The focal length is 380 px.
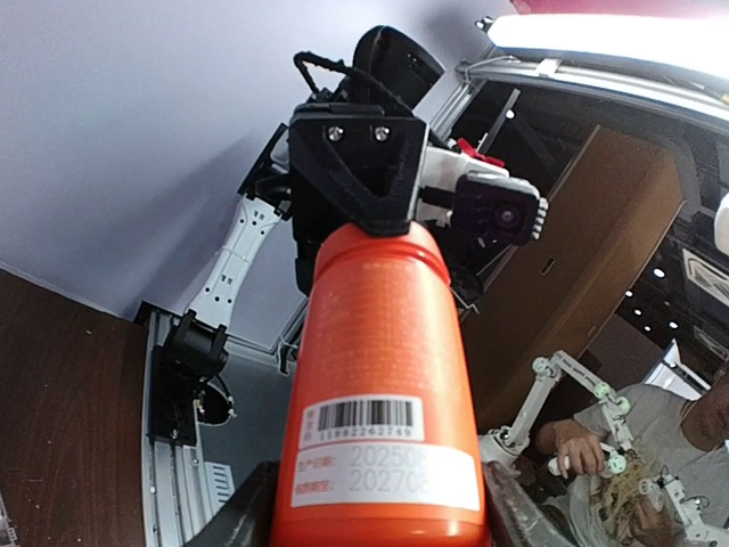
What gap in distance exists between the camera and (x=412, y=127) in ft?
0.535

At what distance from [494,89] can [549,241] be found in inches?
93.84

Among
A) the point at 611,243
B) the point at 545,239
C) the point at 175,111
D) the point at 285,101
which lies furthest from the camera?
the point at 545,239

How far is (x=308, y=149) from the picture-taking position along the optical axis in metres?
0.146

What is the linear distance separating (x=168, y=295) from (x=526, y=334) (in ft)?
8.144

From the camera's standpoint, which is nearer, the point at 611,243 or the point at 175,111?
the point at 175,111

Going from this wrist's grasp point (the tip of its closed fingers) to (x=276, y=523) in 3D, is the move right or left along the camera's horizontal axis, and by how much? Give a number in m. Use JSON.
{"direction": "left", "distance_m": 0.022}

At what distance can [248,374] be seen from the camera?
697 mm

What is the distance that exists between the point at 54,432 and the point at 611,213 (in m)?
3.015

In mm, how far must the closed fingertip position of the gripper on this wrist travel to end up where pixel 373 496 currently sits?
34

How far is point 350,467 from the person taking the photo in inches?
2.63

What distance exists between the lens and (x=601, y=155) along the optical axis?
257.8 centimetres

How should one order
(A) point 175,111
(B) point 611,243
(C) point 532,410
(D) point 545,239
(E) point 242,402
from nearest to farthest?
(A) point 175,111 → (E) point 242,402 → (C) point 532,410 → (B) point 611,243 → (D) point 545,239

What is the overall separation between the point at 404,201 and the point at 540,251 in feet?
9.666

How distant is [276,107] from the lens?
57.4 centimetres

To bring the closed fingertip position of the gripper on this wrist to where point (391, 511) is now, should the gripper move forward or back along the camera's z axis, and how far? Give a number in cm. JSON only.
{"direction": "back", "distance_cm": 3.3}

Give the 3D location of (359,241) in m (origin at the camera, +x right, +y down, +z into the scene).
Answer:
(-0.005, -0.014, 0.120)

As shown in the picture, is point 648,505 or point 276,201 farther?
point 648,505

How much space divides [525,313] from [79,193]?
274.1 cm

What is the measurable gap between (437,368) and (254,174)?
0.507 metres

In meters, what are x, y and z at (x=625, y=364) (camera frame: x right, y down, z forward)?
(2.729, 0.854, 3.498)

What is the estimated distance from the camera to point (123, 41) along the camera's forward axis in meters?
0.419

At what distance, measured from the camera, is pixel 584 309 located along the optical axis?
97.28 inches

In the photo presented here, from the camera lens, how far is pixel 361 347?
3.41 inches

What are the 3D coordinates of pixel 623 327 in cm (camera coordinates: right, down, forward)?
(279.1, 47.3, 366.6)

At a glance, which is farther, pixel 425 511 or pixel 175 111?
pixel 175 111

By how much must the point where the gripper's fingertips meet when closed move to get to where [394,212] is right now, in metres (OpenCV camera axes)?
(0.006, -0.077, 0.032)
